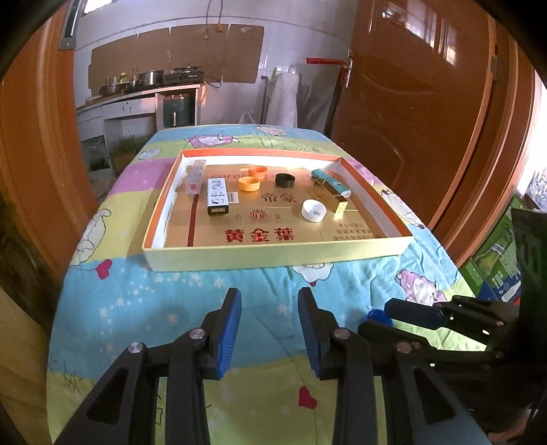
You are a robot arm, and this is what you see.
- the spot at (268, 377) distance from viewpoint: 12.9 cm
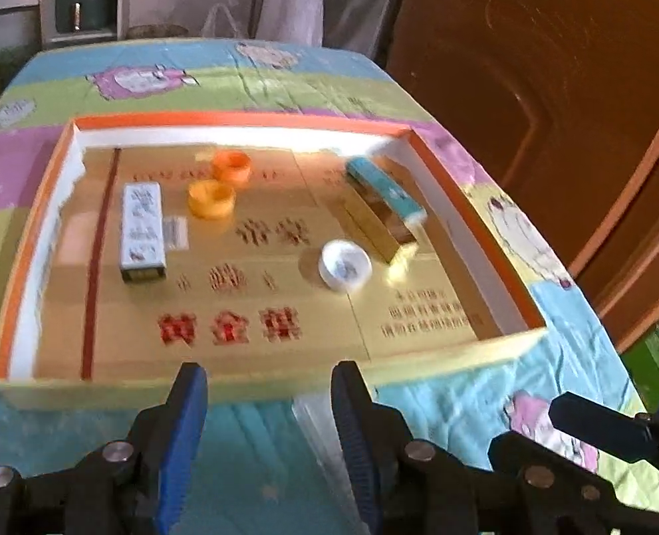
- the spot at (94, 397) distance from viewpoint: 14.7 cm
